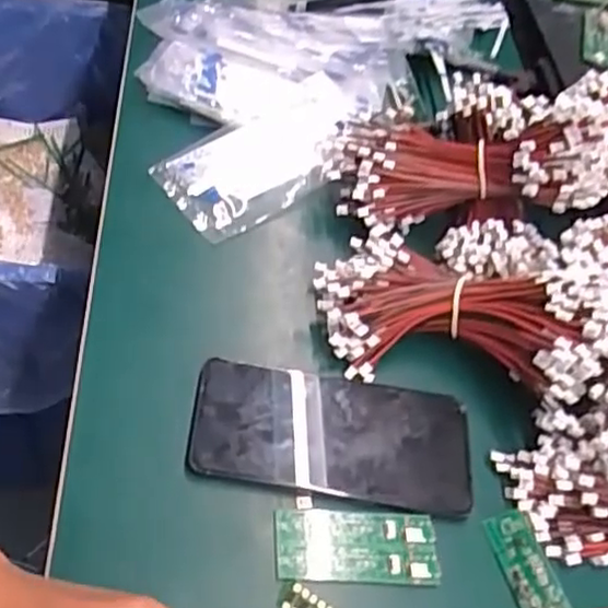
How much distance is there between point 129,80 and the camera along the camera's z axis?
1.710ft

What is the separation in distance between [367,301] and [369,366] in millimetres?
39

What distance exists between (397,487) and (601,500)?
10.4 cm

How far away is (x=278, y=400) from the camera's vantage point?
1.354 feet

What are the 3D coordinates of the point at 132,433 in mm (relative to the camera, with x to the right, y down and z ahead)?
(-96, 72, 390)

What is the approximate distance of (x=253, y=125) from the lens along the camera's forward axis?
518mm

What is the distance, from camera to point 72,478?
0.37 meters

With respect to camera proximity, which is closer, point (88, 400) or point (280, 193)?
point (88, 400)

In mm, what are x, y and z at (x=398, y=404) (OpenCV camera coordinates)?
(53, 58, 428)

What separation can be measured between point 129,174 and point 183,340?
13.7 cm

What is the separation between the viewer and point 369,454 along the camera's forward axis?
40.7 centimetres

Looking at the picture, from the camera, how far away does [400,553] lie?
38.6 cm

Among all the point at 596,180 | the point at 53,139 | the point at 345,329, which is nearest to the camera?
the point at 345,329

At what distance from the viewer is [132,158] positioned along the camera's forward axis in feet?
1.60

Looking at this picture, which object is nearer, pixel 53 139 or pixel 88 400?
pixel 88 400

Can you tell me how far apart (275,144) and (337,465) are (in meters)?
0.23

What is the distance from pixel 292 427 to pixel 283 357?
48mm

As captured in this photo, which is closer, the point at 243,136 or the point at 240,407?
the point at 240,407

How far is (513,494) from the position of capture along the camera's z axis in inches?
16.37

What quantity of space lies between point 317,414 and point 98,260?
168mm

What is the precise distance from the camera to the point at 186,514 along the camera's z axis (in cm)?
37.7

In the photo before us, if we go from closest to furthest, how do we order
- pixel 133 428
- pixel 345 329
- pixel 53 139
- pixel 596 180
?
1. pixel 133 428
2. pixel 345 329
3. pixel 596 180
4. pixel 53 139

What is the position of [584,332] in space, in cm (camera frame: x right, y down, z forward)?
(14.8, 1.5, 40.8)
